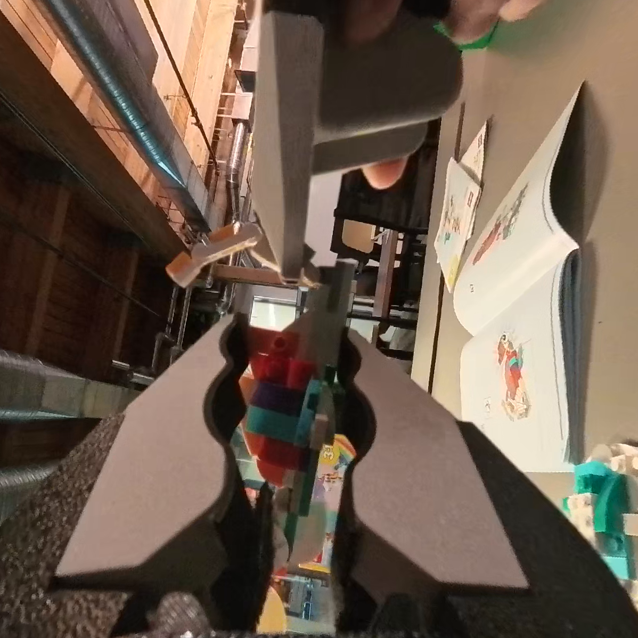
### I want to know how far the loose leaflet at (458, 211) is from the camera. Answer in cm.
approximately 58.5 centimeters

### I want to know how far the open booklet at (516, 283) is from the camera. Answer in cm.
approximately 33.5 centimeters

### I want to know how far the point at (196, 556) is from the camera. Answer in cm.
approximately 6.2 centimeters

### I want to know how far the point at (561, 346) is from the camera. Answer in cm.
approximately 25.0 centimeters

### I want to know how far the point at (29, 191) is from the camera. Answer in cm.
approximately 326.8 centimeters

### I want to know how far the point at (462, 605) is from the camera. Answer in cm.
approximately 5.7 centimeters

